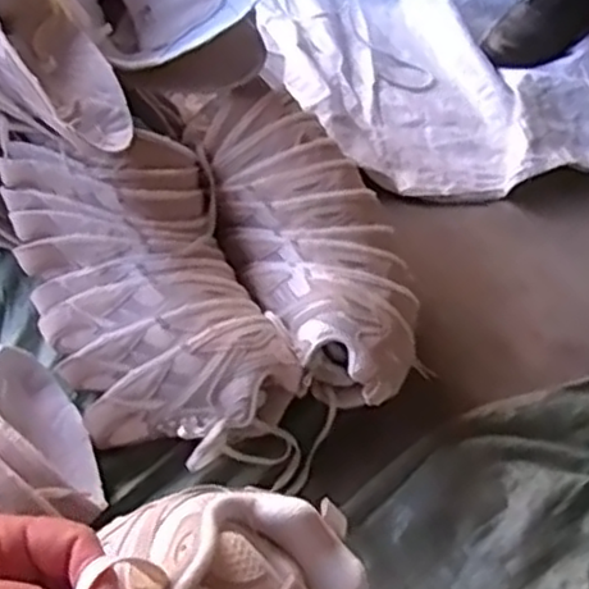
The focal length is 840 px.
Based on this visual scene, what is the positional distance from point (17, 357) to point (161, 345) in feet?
0.61

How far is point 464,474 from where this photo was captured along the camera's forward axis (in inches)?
35.54

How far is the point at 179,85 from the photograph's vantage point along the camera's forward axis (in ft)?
3.11

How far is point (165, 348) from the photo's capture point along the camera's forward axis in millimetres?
838

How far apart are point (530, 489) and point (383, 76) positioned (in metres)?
0.69

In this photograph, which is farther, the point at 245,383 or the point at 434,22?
the point at 434,22

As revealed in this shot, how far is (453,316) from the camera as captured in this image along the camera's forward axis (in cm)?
104.5

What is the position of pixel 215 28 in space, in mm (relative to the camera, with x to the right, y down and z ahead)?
(-88, -297, 916)

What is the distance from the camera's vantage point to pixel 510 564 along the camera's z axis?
859mm

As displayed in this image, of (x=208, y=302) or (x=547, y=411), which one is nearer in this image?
(x=208, y=302)

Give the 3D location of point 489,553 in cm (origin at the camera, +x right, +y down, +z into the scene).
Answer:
(19.3, 25.7, 86.6)

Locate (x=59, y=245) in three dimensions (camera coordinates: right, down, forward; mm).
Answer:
(-260, -54, 908)

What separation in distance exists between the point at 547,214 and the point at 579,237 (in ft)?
0.17

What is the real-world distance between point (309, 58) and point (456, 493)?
714mm

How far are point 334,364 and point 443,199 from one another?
1.268 ft

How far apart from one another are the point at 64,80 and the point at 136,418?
0.37 metres

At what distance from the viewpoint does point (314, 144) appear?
933 mm

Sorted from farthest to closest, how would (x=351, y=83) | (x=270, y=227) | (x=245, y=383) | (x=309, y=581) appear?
(x=351, y=83), (x=270, y=227), (x=245, y=383), (x=309, y=581)

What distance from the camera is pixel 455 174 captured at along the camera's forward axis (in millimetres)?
1188

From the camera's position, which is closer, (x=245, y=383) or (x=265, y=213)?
(x=245, y=383)

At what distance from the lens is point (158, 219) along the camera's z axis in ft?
2.97

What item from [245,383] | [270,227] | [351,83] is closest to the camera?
[245,383]

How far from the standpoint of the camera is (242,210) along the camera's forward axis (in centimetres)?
93.6
